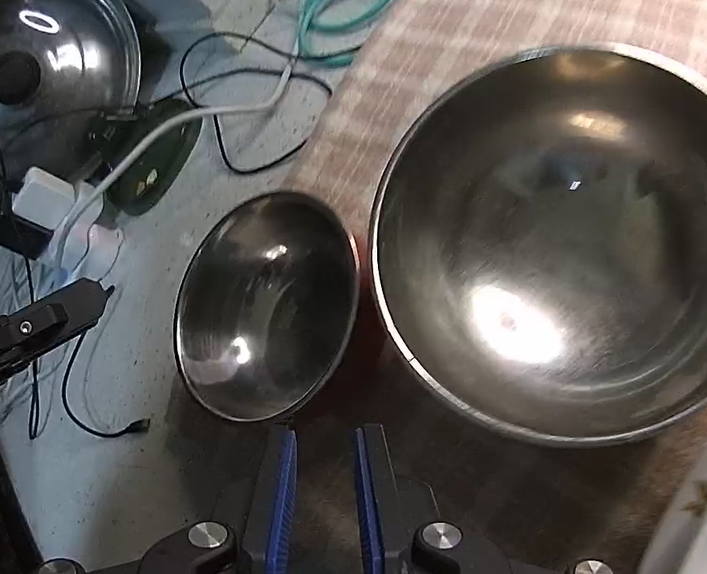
Question: Am I right that pixel (298, 34) is closer to the camera than pixel (688, 377), or not?
Answer: No

Question: Am I right that pixel (424, 494) is closer to the camera than pixel (692, 167), or not?
Answer: Yes

Question: Am I right that pixel (407, 518) is closer to the camera than pixel (702, 261), or not?
Answer: Yes

Question: How far does pixel (199, 209) lie from the point of view of this shot (millimeters)?
Answer: The depth is 404 mm.

